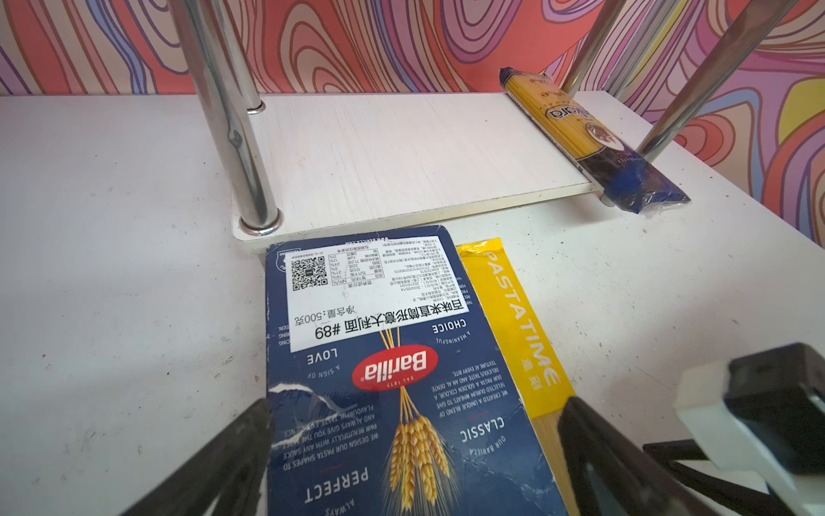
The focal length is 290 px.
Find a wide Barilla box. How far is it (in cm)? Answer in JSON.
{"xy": [405, 431], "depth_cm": 15.1}
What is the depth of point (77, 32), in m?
0.357
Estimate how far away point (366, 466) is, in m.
0.140
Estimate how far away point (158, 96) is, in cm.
40.0
